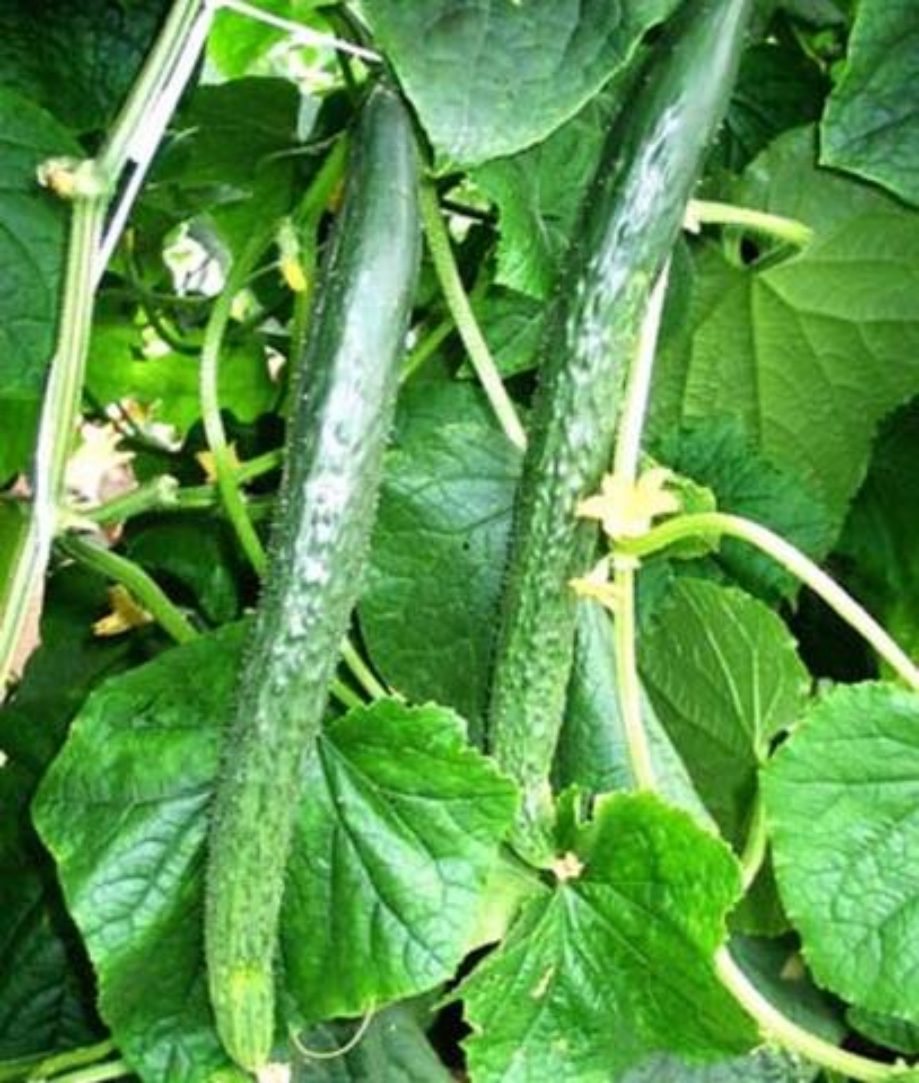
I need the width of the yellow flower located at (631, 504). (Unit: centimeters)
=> The yellow flower located at (631, 504): about 3.1 centimeters.
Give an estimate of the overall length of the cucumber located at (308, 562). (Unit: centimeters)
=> close to 31.9 centimeters
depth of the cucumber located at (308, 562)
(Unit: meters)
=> Somewhere near 1.109 meters.
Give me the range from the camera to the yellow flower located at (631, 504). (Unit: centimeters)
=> Somewhere near 114.8 centimeters.
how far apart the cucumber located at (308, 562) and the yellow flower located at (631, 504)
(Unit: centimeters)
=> Around 11.7 centimeters.
